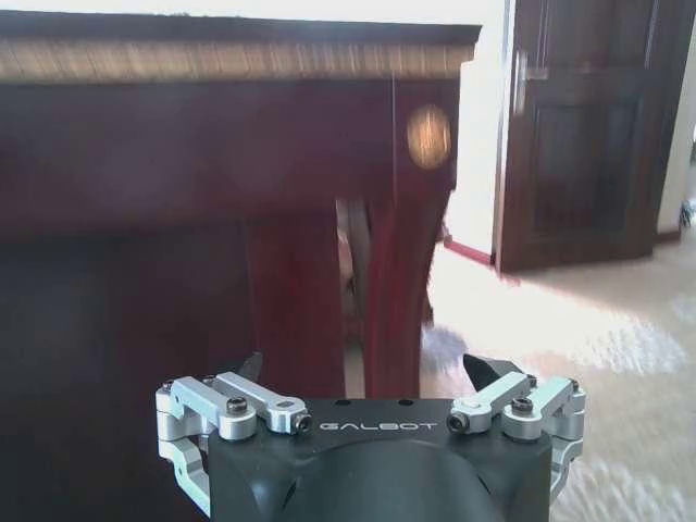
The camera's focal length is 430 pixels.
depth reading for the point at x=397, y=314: 1.7 ft
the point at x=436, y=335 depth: 5.1 ft
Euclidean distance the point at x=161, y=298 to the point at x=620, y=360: 4.5 ft
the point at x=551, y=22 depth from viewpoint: 5.6 ft
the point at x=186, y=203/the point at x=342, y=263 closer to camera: the point at x=186, y=203
